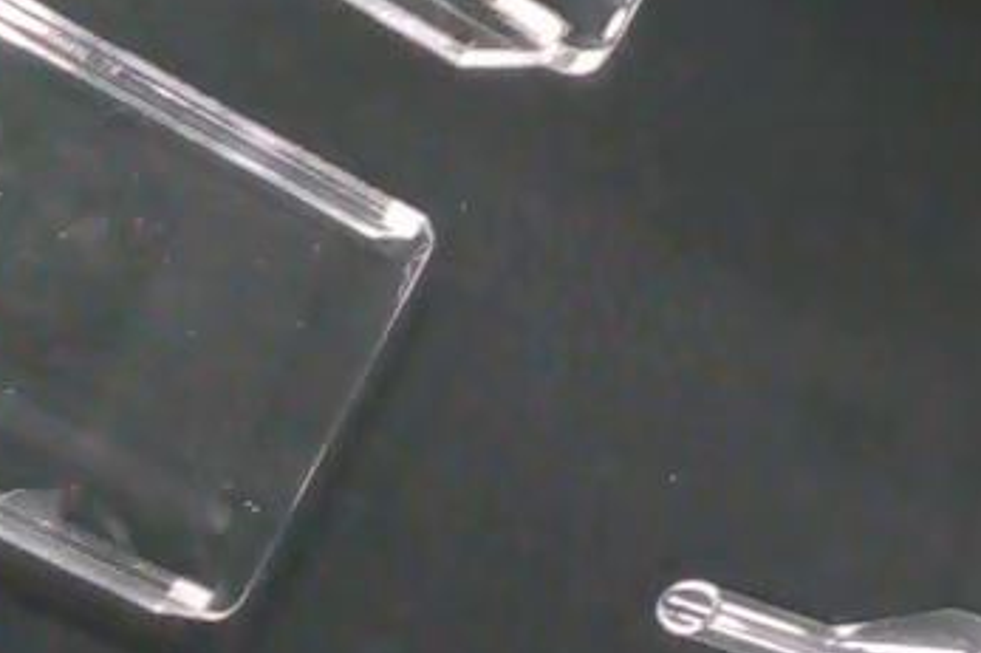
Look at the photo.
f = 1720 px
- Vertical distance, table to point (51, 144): 0.0 cm
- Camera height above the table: 32.3 cm
